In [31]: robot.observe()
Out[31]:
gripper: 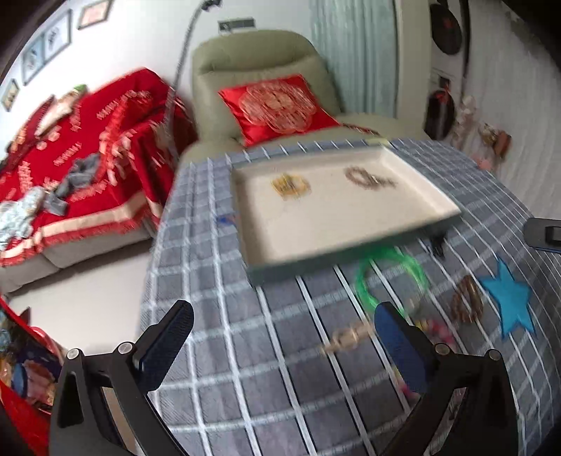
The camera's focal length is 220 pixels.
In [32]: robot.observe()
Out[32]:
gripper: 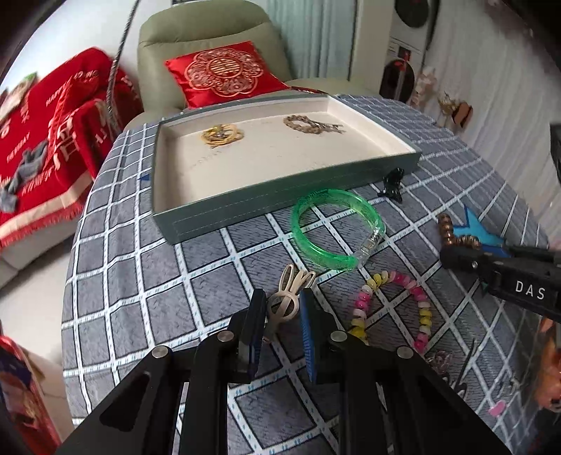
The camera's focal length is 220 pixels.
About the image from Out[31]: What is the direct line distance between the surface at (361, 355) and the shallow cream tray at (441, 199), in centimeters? 25.3 centimetres
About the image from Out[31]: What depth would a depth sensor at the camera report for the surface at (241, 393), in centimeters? 13.5 centimetres
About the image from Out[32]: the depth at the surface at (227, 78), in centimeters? 62.9 centimetres
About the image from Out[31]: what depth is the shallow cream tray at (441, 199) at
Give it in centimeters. 25.3 centimetres
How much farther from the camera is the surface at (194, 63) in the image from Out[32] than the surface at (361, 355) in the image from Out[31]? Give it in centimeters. 44.5 centimetres
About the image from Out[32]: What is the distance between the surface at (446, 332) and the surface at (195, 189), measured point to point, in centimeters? 24.8 centimetres
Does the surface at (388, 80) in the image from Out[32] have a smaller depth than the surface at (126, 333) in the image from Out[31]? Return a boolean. false
